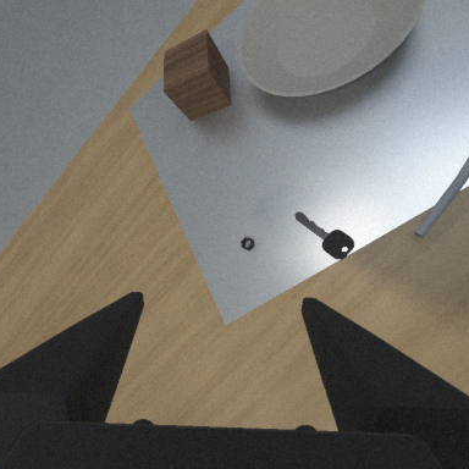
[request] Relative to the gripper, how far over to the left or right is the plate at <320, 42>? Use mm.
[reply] 83 mm to the right
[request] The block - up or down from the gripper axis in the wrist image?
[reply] Up
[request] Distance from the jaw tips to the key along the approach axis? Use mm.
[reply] 83 mm
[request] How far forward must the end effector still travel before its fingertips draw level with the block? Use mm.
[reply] 170 mm
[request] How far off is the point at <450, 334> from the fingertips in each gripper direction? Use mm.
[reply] 131 mm to the right, 40 mm down and 28 mm forward
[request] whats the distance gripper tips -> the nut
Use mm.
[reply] 111 mm
